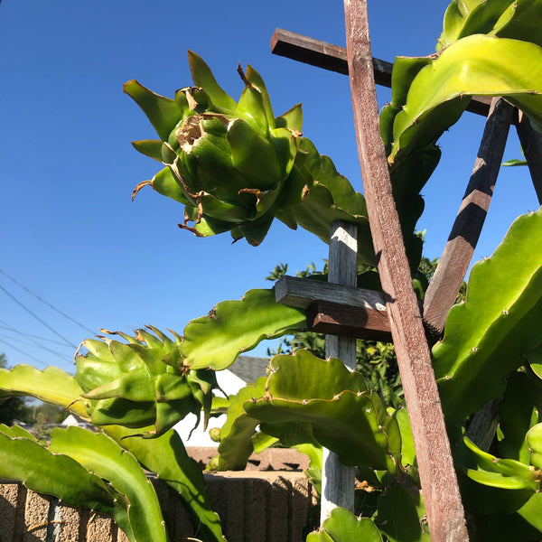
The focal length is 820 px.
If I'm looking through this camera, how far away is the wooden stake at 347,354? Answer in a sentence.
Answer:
The estimated depth of the wooden stake at 347,354 from the camera is 97.1 cm.
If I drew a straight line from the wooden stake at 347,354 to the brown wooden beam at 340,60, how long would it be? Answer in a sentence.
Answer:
distance from the wooden stake at 347,354 to the brown wooden beam at 340,60 is roughly 38.2 cm
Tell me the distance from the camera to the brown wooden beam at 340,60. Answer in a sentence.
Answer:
The image puts the brown wooden beam at 340,60 at a depth of 106.4 cm.
